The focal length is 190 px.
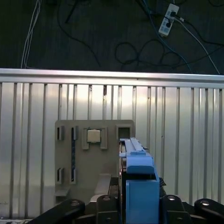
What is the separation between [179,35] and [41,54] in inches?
40.36

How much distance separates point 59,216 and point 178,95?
0.469 m

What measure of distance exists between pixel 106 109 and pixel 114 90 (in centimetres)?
5.6

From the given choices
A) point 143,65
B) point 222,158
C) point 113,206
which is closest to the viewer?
point 113,206

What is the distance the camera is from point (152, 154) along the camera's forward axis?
0.490 m

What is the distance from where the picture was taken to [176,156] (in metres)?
0.492

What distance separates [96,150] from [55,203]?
159 mm

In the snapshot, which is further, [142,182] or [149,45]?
[149,45]

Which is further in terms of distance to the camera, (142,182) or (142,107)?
(142,107)

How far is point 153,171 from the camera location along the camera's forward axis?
0.371 feet

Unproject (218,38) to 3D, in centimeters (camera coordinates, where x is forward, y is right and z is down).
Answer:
(134.3, 80.4, -55.9)

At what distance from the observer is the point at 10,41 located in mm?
1393

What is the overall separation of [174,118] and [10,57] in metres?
1.335

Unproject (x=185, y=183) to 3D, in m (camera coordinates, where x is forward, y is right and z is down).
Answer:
(0.485, 0.200, 0.193)

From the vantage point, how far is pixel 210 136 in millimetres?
489

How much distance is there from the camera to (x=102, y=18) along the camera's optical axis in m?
1.370

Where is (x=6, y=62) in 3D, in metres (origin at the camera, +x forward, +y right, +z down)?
(1.384, -0.762, -0.360)

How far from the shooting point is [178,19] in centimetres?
135.3

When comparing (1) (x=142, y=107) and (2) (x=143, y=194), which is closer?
(2) (x=143, y=194)

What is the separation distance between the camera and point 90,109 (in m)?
0.504

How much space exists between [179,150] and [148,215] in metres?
0.418

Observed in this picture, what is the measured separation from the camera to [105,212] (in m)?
0.094

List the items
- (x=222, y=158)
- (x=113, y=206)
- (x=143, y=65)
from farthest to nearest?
1. (x=143, y=65)
2. (x=222, y=158)
3. (x=113, y=206)
